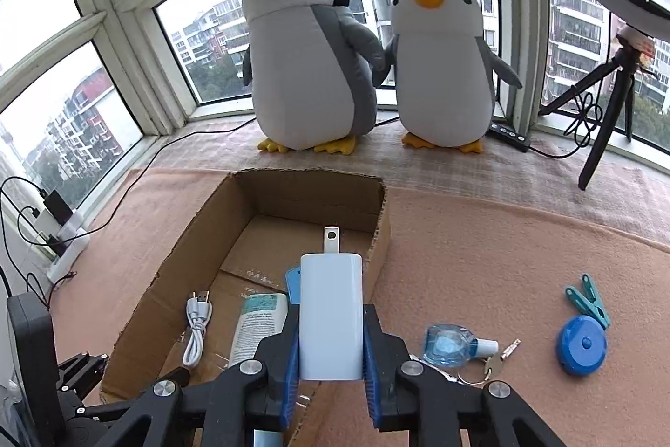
- breadth of the white rectangular plastic wall charger (centimeters): 2.2
- viewer distance to the white rectangular plastic wall charger (centimeters): 9.8
- 3D distance between the white rectangular plastic wall charger located at (331, 316) and the open brown cardboard box located at (379, 237) (centimeters): 10.8
- viewer distance to the open brown cardboard box (centimeters): 19.7
